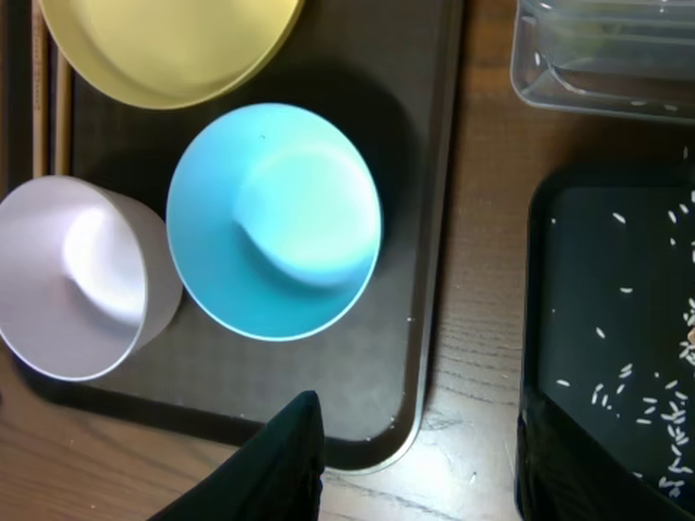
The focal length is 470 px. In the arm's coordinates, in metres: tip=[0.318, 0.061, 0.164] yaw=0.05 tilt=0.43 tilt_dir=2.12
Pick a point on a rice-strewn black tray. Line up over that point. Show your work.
Rice-strewn black tray: pixel (597, 255)
Spot straight below the gripper: (479, 303)
Gap right in the image ≈ 0.062 m
Gap up in the image ≈ 0.029 m
Image right, in the arm's axes = (cos(yaw), sin(yaw)) = (cos(0.05), sin(0.05)) = (0.999, 0.050)
Image up, in the arm's axes = (-sin(yaw), cos(yaw)) = (-0.050, 0.999)
Move = gap right * image right + gap up * image up = 0.062 * (0.999, 0.050) + 0.029 * (-0.050, 0.999) = (0.060, 0.032) m
Goal = tip + move = (0.318, 0.061) + (0.060, 0.032) = (0.378, 0.093) m
Length of the move = sqrt(0.060^2 + 0.032^2) = 0.068 m
Already lined up (within 0.02 m)? 0.068 >= 0.02, so no
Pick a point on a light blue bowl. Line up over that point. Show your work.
Light blue bowl: pixel (275, 230)
Spot straight below the gripper: (479, 303)
Gap right in the image ≈ -0.122 m
Gap up in the image ≈ 0.040 m
Image right, in the arm's axes = (cos(yaw), sin(yaw)) = (cos(0.05), sin(0.05)) = (0.999, 0.050)
Image up, in the arm's axes = (-sin(yaw), cos(yaw)) = (-0.050, 0.999)
Move = gap right * image right + gap up * image up = -0.122 * (0.999, 0.050) + 0.040 * (-0.050, 0.999) = (-0.124, 0.034) m
Goal = tip + move = (0.318, 0.061) + (-0.124, 0.034) = (0.194, 0.095) m
Length of the move = sqrt((-0.124)^2 + 0.034^2) = 0.129 m
Already lined up (within 0.02 m)? 0.129 >= 0.02, so no
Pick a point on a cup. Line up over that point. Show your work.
Cup: pixel (78, 275)
Spot straight below the gripper: (479, 303)
Gap right in the image ≈ -0.273 m
Gap up in the image ≈ 0.009 m
Image right, in the arm's axes = (cos(yaw), sin(yaw)) = (cos(0.05), sin(0.05)) = (0.999, 0.050)
Image up, in the arm's axes = (-sin(yaw), cos(yaw)) = (-0.050, 0.999)
Move = gap right * image right + gap up * image up = -0.273 * (0.999, 0.050) + 0.009 * (-0.050, 0.999) = (-0.273, -0.005) m
Goal = tip + move = (0.318, 0.061) + (-0.273, -0.005) = (0.045, 0.056) m
Length of the move = sqrt((-0.273)^2 + (-0.005)^2) = 0.273 m
Already lined up (within 0.02 m)? 0.273 >= 0.02, so no
